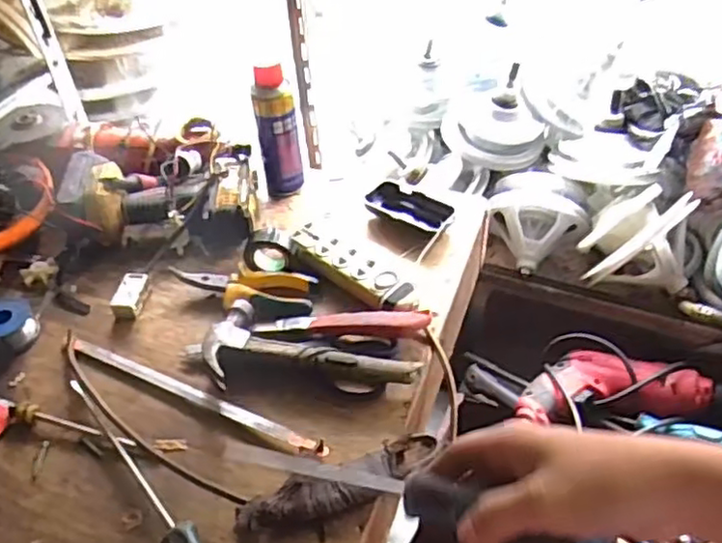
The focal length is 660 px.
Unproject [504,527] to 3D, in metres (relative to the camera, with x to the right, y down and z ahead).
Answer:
(0.071, 0.127, 0.328)

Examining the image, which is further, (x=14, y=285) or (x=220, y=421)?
(x=14, y=285)

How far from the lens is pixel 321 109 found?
1.082 meters

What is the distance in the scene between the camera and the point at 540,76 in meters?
0.916

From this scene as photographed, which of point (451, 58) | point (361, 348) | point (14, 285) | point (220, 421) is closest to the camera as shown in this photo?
point (220, 421)

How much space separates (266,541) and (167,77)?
77.8cm

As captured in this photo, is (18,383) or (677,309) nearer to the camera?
(18,383)

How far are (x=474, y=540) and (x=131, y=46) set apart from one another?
93.9cm

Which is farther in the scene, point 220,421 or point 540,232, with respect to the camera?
point 540,232

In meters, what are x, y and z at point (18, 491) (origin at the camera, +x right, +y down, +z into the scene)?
(-0.292, 0.187, 0.561)

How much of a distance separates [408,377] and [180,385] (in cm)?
21.8

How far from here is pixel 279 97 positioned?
0.755 metres

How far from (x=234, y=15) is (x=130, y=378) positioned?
630 millimetres

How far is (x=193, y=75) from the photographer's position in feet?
3.450

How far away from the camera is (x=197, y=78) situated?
1.054 metres

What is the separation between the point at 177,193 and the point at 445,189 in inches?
13.84

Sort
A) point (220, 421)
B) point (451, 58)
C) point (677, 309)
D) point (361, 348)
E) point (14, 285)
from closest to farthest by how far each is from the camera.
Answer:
point (220, 421) → point (361, 348) → point (14, 285) → point (677, 309) → point (451, 58)

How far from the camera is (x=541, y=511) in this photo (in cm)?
31.3

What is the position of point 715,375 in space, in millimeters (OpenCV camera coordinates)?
(431, 126, 802)

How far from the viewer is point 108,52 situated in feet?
3.320

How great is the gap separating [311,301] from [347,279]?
0.044 meters

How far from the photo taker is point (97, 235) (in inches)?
29.38

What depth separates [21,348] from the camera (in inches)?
26.35
